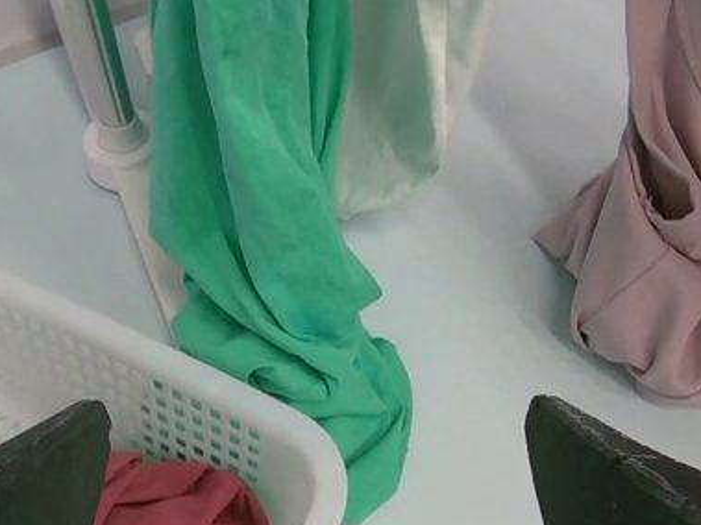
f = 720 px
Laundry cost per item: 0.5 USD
Q: distance between the white garment at pixel [420, 45] and the basket at pixel [4, 305] (cm)? Roughly is fine.

approx 26 cm

Compute the depth of the white garment at pixel [420, 45] in camera coordinates. (in cm) Roughly is fine.

About 41 cm from the camera.

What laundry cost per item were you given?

0.5 USD per item

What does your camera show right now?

Several pieces of fabric hang over a pale surface beside a white perforated basket with a red cloth inside, and two dark gripper fingers show at the bottom edge.

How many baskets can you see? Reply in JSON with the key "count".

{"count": 1}

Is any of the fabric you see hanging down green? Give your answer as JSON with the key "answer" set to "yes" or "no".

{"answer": "yes"}

How far is the basket at pixel [4, 305] from me, looking through this camera (cm)? Roughly is fine.

Approximately 35 cm.

